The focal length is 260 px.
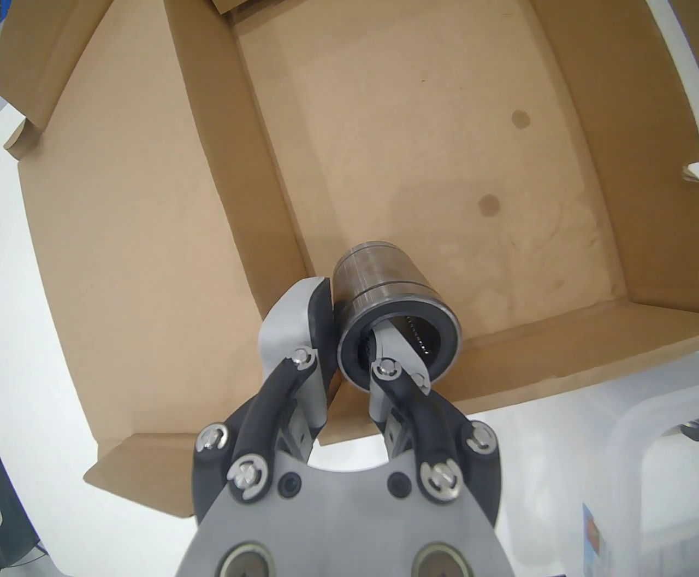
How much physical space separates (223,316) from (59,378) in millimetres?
271

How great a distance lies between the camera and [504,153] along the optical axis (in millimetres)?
164

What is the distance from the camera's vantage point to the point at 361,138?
0.179m

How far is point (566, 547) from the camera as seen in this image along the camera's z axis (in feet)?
0.593

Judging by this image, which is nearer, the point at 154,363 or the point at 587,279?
the point at 587,279

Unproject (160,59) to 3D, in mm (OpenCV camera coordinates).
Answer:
(-104, -135, 135)

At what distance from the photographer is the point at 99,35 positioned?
159mm

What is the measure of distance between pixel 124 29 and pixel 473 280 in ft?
0.921

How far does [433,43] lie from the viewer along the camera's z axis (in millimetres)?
164

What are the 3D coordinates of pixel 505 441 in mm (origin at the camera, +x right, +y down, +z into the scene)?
(117, 103, 183)

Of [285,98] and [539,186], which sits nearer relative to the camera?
[539,186]

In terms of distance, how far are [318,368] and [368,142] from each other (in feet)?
0.523

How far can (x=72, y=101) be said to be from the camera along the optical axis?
185mm

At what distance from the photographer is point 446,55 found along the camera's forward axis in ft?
0.536

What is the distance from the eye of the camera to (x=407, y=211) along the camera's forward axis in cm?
17.8

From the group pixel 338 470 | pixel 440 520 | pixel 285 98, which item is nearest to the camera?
pixel 440 520

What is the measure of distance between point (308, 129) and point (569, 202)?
182mm
